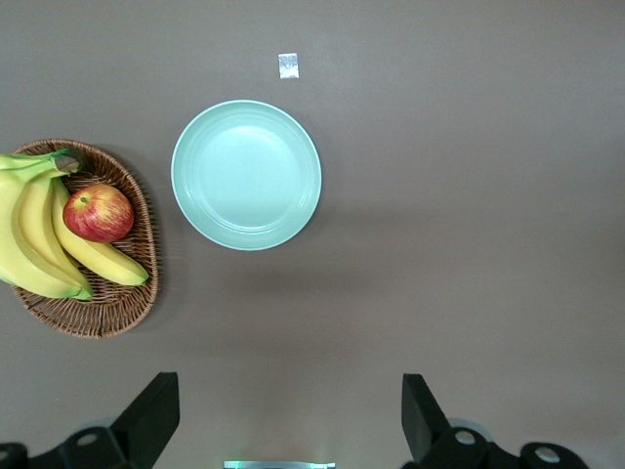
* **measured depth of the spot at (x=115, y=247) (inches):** 21.0
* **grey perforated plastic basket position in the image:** Not in the image.
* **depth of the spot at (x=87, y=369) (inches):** 23.6
